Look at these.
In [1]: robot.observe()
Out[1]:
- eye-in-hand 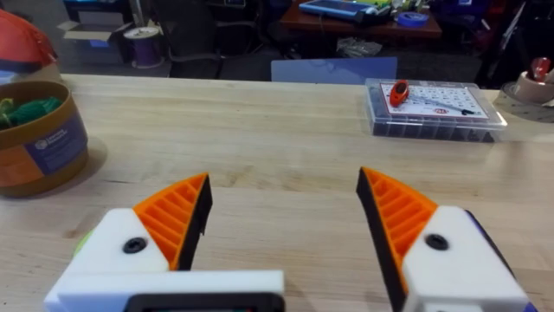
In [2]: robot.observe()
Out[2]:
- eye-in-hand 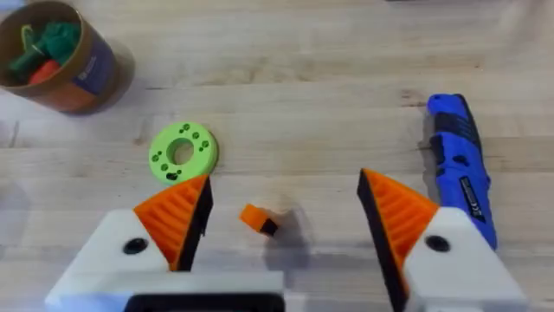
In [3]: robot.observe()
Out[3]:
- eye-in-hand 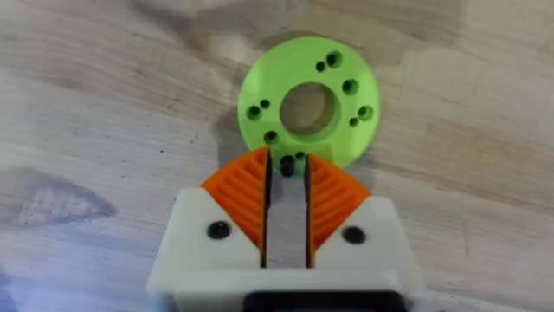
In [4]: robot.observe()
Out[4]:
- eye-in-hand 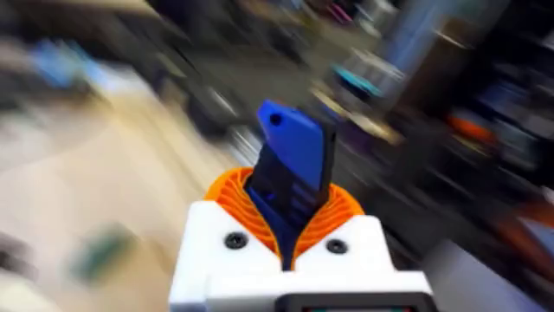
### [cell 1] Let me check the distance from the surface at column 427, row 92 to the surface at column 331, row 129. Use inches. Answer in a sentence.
I get 6.8 inches.

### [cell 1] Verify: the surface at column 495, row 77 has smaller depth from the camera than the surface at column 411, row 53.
Yes

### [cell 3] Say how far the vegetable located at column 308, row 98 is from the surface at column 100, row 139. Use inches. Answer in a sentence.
I'd say 5.6 inches.

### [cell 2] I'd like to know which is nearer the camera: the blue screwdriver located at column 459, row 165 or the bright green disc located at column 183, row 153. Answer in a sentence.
The blue screwdriver sits closer.

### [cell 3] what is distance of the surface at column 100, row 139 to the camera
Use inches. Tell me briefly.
Around 8.3 inches.

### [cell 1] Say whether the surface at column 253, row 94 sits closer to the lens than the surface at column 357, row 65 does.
Yes

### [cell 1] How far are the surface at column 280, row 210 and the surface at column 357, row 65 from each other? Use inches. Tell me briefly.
approx 51.7 inches

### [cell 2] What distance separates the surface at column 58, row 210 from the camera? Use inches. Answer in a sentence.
It's 16.9 inches away.

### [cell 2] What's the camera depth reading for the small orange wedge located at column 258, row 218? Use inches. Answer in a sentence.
It's 12.3 inches away.

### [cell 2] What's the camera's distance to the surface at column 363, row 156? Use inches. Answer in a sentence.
The depth is 16.0 inches.

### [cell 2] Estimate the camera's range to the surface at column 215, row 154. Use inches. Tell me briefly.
16.6 inches from the camera.

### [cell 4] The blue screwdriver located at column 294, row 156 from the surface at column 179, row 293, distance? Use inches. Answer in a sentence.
My estimate is 3.0 inches.

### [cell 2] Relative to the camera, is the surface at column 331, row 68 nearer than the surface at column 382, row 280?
No

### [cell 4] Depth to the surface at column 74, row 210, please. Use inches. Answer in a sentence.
That's 18.9 inches.

